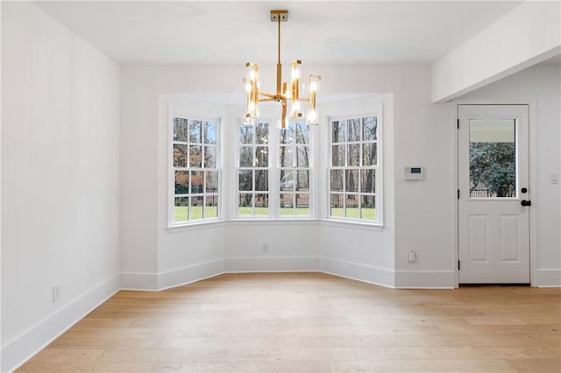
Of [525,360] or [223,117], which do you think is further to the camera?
[223,117]

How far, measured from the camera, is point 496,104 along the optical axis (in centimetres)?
449

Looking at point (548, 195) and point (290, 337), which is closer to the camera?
point (290, 337)

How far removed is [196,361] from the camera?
263cm

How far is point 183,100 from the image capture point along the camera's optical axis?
4.60 metres

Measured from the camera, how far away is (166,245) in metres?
4.41

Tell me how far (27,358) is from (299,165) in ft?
11.9

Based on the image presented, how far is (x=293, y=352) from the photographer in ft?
9.02

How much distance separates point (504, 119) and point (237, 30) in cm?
339

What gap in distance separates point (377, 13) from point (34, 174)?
297cm

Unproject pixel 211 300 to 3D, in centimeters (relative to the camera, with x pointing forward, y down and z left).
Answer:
(393, 121, 73)

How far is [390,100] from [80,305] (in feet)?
13.1

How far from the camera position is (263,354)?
273 centimetres

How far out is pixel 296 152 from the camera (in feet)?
17.0

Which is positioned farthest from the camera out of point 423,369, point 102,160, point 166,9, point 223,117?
point 223,117

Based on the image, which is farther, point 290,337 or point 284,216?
point 284,216

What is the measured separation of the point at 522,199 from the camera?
4.52 meters

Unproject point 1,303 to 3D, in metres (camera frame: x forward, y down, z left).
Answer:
(2.46, 0.78, 1.85)

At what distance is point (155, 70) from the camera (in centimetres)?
437

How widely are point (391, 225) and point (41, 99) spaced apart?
3.75 metres

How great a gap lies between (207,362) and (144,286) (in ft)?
6.61

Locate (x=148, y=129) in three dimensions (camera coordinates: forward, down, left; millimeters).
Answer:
(4340, -671, 1542)

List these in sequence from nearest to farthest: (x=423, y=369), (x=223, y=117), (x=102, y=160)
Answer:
1. (x=423, y=369)
2. (x=102, y=160)
3. (x=223, y=117)
